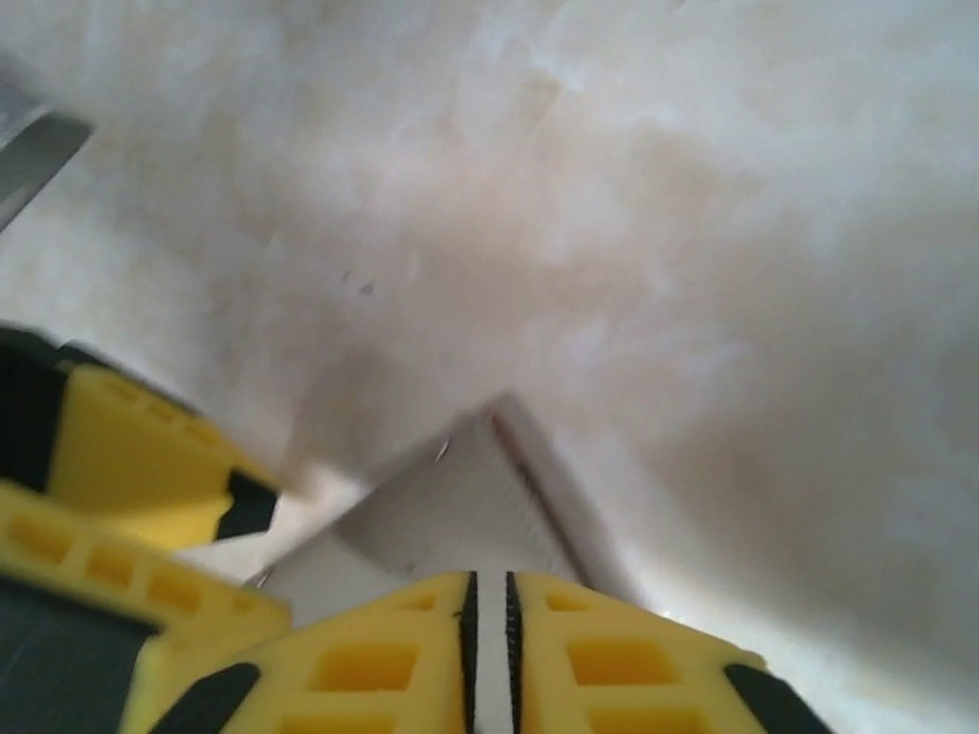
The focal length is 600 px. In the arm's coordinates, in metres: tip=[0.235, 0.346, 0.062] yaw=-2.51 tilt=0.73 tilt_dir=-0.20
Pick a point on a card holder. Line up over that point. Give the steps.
Card holder: at (442, 505)
Going straight down, the gripper lands at: (610, 538)
Gap right in the image ≈ -0.046 m
Gap up in the image ≈ 0.004 m
Image right, in the arm's axes = (cos(yaw), sin(yaw)) = (cos(-2.51), sin(-2.51)) = (-0.807, -0.590)
Image up, in the arm's axes = (-sin(yaw), cos(yaw)) = (0.590, -0.807)
Move = gap right × image right + gap up × image up = -0.046 × (-0.807, -0.590) + 0.004 × (0.590, -0.807) = (0.039, 0.024) m
New position = tip + move = (0.235, 0.346) + (0.039, 0.024) = (0.274, 0.370) m
Length of the move = √(0.039² + 0.024²) = 0.046 m
Lined up before the move (within 0.02 m)? 0.046 ≥ 0.02, so no
